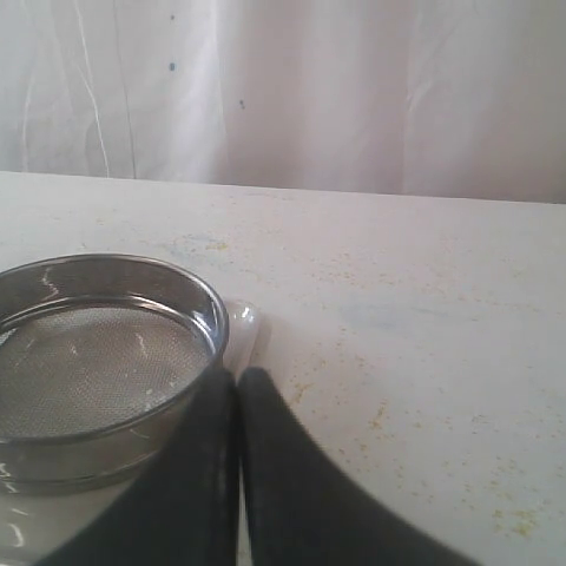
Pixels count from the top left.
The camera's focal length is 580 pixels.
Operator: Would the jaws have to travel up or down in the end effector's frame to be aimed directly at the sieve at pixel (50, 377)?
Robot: down
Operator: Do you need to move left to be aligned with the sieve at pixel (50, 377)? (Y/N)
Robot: Y
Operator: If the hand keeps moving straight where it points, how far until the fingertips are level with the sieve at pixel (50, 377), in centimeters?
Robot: 26.6 cm
